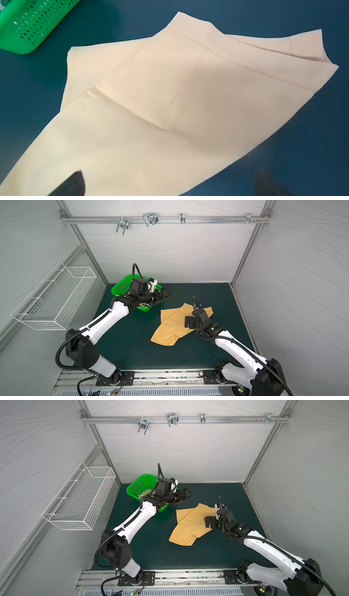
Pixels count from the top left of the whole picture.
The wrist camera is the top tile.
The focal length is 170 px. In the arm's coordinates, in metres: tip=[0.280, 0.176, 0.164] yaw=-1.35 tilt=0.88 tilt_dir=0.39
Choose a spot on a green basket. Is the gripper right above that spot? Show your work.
Green basket: at (49, 11)
Spot straight below the gripper: (188, 167)
Error right in the picture: about -0.245 m
Error up in the picture: about 0.255 m
Picture right, in the arm's axes = (cos(yaw), sin(yaw)) = (cos(-1.35), sin(-1.35)) = (0.219, -0.976)
Picture up, in the arm's axes = (-sin(yaw), cos(yaw)) = (0.976, 0.219)
Move = error right * picture right + error up * picture up = -0.245 * (0.219, -0.976) + 0.255 * (0.976, 0.219) = (0.195, 0.295) m
Target = tip + move = (0.280, 0.176) + (0.195, 0.295) = (0.475, 0.471) m
Distance to move = sqrt(0.195^2 + 0.295^2) = 0.354 m
Lined up (within 0.02 m)? 0.354 >= 0.02, so no
